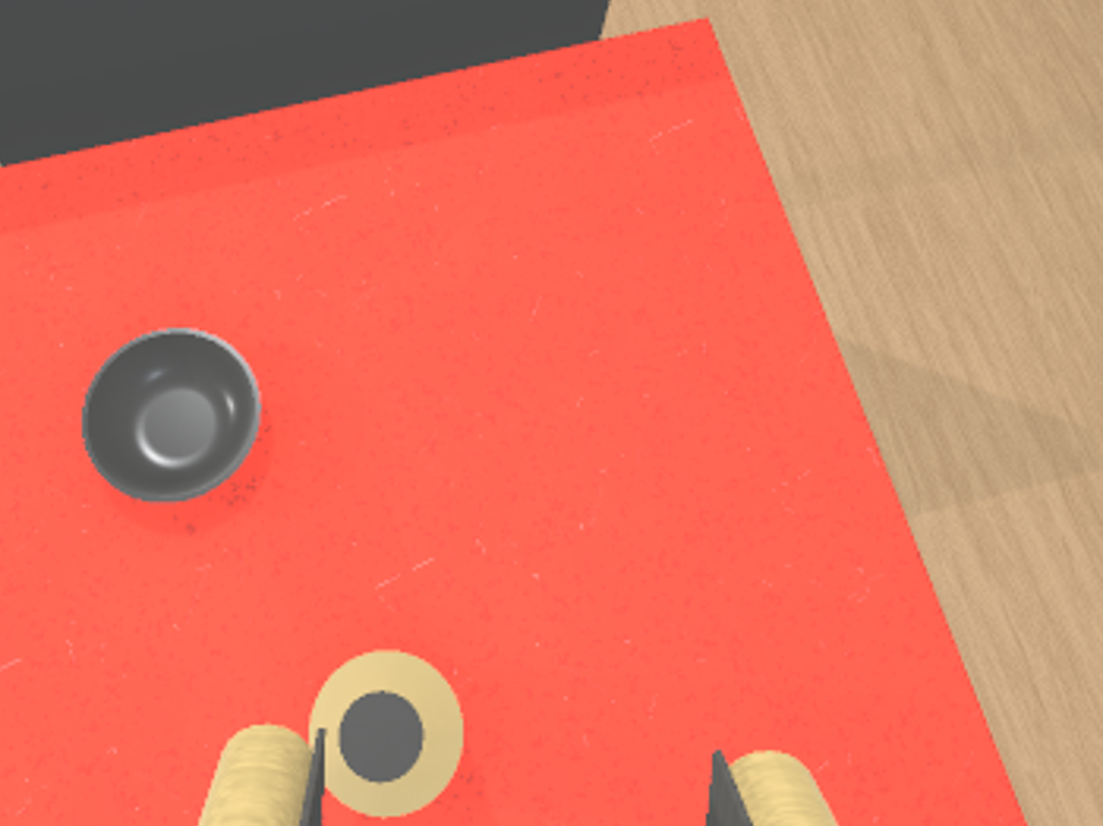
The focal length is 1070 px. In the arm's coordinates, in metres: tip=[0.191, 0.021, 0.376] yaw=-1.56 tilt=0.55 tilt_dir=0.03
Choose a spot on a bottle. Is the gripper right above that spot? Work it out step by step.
Bottle: at (389, 732)
Where the gripper would land: (448, 721)
Gap right in the picture ≈ -0.022 m
Gap up in the picture ≈ -0.004 m
Picture right, in the arm's axes = (cos(yaw), sin(yaw)) = (cos(-1.56), sin(-1.56)) = (0.011, -1.000)
Picture up, in the arm's axes = (-sin(yaw), cos(yaw)) = (1.000, 0.011)
Move = gap right · picture right + gap up · picture up = -0.022 · (0.011, -1.000) + (-0.004) · (1.000, 0.011) = (-0.004, 0.022) m
New position = tip + move = (0.191, 0.021) + (-0.004, 0.022) = (0.187, 0.043) m
Distance to move = √((-0.004)² + 0.022²) = 0.022 m
Lined up (within 0.02 m)? 0.022 ≥ 0.02, so no
